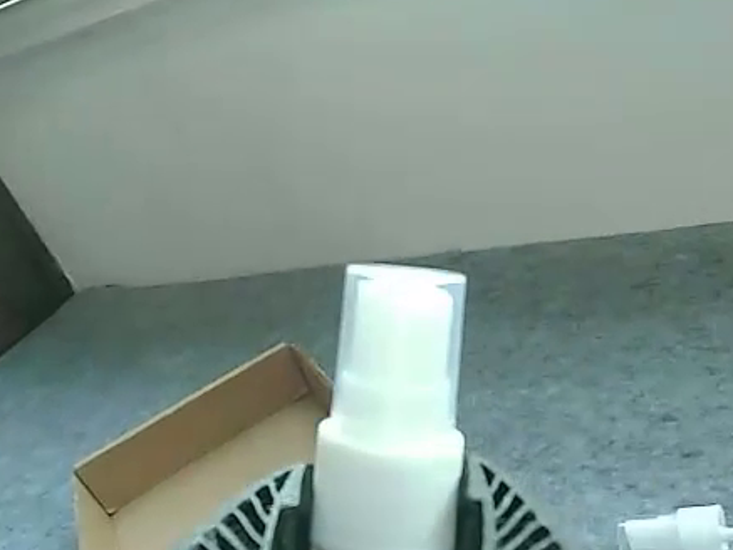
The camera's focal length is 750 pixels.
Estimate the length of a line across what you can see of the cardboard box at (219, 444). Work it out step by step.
Physical size ~ 16.1 cm
Opposite edges: (79, 543), (322, 372)
Size in pixels = sqrt((322 - 79)**2 + (543 - 372)**2) = 297 px
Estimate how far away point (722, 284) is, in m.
0.446
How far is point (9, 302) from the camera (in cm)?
77.4
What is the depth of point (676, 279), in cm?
46.4
